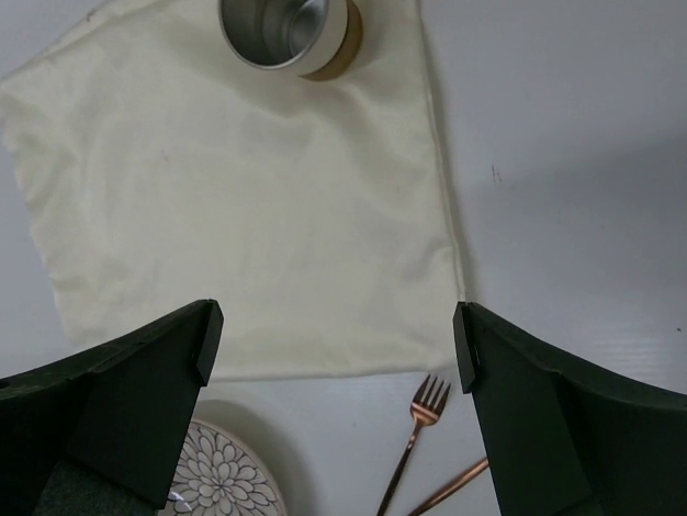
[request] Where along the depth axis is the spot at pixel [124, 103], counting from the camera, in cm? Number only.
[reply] 41.1
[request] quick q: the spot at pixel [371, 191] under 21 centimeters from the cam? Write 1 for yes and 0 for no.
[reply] 0
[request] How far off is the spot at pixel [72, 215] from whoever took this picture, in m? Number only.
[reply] 0.475
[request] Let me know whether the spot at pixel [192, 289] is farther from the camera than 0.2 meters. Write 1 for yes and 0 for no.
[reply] 1
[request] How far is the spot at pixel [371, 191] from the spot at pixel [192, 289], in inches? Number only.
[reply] 8.3
